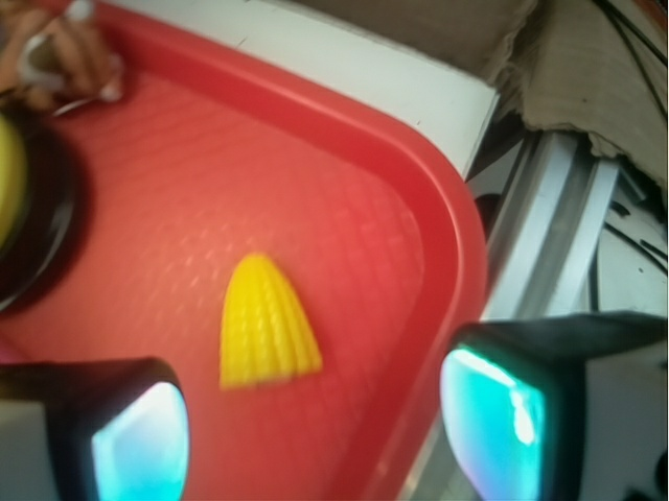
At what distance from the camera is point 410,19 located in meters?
0.15

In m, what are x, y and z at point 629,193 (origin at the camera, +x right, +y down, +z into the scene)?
(0.140, -0.028, 0.142)

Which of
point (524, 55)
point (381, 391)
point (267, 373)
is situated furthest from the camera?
point (524, 55)

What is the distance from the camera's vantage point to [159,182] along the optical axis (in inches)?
5.50

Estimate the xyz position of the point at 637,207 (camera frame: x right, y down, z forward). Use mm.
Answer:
(144, -22, 142)

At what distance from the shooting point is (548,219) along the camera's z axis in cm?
12.4

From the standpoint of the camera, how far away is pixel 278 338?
4.08 inches

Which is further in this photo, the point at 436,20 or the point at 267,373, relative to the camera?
the point at 436,20

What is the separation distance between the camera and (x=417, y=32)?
0.15 m

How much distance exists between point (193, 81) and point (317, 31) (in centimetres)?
6.2

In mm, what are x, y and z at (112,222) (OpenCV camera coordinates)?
(-83, -13, 137)

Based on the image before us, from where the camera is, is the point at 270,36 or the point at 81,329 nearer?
the point at 81,329

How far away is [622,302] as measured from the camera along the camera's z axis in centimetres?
13.8

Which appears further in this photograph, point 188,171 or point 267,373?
point 188,171

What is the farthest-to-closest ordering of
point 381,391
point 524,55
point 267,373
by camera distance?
1. point 524,55
2. point 381,391
3. point 267,373

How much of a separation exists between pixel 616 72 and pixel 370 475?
0.578 ft

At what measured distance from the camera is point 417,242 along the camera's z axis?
135mm

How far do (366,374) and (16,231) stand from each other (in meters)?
0.14

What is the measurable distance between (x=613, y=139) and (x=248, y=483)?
0.18 m

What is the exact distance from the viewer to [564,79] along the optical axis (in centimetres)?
12.8

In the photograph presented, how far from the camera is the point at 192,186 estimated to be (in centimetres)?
13.9

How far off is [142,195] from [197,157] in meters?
0.03

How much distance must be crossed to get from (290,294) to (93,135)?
0.370 ft
